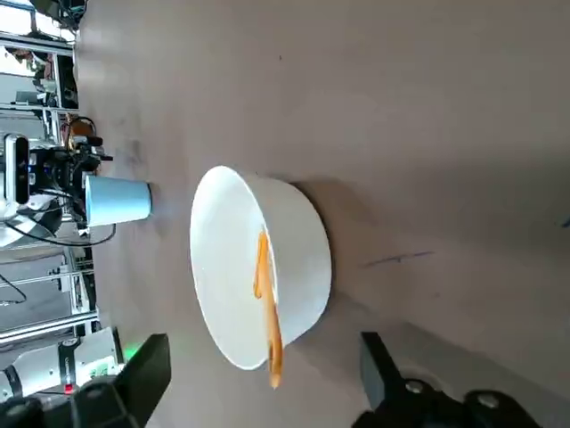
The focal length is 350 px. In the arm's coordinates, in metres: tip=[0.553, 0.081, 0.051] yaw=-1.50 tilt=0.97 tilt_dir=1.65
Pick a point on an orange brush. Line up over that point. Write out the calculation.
Orange brush: pixel (270, 312)
Where the gripper would land: (351, 309)
Offset right in the picture ≈ 0.004 m
Offset up in the picture ≈ 0.013 m
Picture right, in the arm's axes = (cos(yaw), sin(yaw)) = (cos(-1.50), sin(-1.50)) = (0.071, -0.997)
Picture up, in the arm's axes = (-sin(yaw), cos(yaw)) = (0.997, 0.071)
Move = offset right * picture right + offset up * picture up = 0.004 * (0.071, -0.997) + 0.013 * (0.997, 0.071) = (0.013, -0.003) m
New position = tip + move = (0.553, 0.081) + (0.013, -0.003) = (0.566, 0.078) m
Distance to move = sqrt(0.013^2 + (-0.003)^2) = 0.013 m
Lined up already (within 0.02 m)? 0.013 < 0.02, so yes
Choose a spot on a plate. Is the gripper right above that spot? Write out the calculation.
Plate: pixel (308, 258)
Where the gripper would land: (351, 309)
Offset right in the picture ≈ -0.007 m
Offset up in the picture ≈ 0.031 m
Picture right, in the arm's axes = (cos(yaw), sin(yaw)) = (cos(-1.50), sin(-1.50)) = (0.071, -0.997)
Picture up, in the arm's axes = (-sin(yaw), cos(yaw)) = (0.997, 0.071)
Move = offset right * picture right + offset up * picture up = -0.007 * (0.071, -0.997) + 0.031 * (0.997, 0.071) = (0.030, 0.009) m
New position = tip + move = (0.553, 0.081) + (0.030, 0.009) = (0.583, 0.090) m
Distance to move = sqrt(0.030^2 + 0.009^2) = 0.031 m
Lined up (within 0.02 m)? 0.031 >= 0.02, so no
